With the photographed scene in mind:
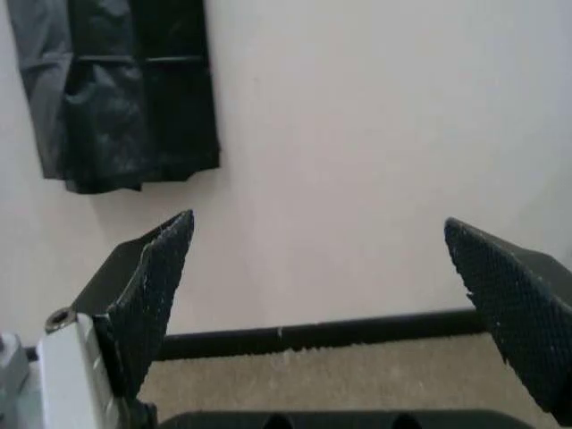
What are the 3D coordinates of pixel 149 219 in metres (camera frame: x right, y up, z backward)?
(-0.258, -0.006, -0.556)

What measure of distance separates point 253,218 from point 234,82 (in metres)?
0.187

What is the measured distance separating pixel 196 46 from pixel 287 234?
29.1 cm

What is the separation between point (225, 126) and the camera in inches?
19.55

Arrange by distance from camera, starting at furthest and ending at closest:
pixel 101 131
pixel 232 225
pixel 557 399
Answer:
pixel 232 225, pixel 101 131, pixel 557 399

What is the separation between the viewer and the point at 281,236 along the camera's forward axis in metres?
0.568

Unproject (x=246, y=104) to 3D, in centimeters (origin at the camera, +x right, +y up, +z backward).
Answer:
(-6.2, 14.0, -48.5)

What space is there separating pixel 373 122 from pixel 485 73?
18.6cm

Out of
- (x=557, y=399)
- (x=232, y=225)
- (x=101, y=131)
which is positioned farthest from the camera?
(x=232, y=225)

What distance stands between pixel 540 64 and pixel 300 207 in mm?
426

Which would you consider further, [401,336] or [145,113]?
[401,336]

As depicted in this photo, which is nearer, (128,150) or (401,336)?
(128,150)

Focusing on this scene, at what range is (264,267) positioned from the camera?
59.2 cm

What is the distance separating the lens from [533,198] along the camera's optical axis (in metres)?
0.541

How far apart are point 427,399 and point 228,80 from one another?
568mm

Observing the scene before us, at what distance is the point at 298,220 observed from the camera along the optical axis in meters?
0.556

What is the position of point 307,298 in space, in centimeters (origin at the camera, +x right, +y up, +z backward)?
(5.2, -13.4, -61.8)

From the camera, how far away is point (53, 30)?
37.7cm

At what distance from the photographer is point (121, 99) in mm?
413

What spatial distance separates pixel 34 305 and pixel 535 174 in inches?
40.54

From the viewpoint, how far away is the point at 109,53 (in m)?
0.395

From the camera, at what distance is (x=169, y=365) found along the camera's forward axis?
25.81 inches

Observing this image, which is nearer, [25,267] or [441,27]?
[441,27]
